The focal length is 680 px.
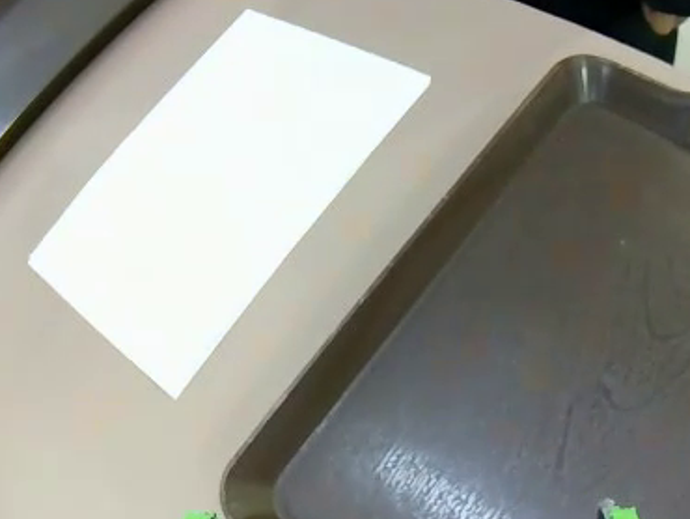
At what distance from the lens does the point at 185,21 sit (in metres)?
0.626

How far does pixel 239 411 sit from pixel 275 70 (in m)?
0.289

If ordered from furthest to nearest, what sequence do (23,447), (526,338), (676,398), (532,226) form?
(23,447) > (532,226) > (526,338) > (676,398)

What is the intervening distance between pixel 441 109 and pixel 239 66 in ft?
0.630

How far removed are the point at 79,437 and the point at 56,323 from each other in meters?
0.100

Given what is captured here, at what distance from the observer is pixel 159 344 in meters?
0.457

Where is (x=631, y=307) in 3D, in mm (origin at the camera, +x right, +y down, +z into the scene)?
(168, 26, 370)

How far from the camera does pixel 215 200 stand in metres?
0.502

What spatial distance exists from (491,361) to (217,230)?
0.735 ft

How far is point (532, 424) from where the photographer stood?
355mm

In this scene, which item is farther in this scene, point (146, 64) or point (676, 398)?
point (146, 64)

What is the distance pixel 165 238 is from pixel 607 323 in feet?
1.054

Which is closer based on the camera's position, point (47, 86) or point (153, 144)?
point (153, 144)

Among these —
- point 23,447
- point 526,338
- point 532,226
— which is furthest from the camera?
point 23,447

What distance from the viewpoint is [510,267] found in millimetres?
404

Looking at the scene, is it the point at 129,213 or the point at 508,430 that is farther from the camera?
the point at 129,213

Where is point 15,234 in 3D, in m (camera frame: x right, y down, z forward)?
(-0.297, -0.027, 0.558)

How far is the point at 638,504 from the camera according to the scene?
317 millimetres

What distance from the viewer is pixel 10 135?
1.976 ft

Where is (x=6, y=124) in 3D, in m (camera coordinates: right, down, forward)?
(-0.353, -0.145, 0.634)

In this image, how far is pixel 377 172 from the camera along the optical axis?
0.472 metres

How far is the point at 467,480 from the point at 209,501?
0.526 ft

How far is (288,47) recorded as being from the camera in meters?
0.563
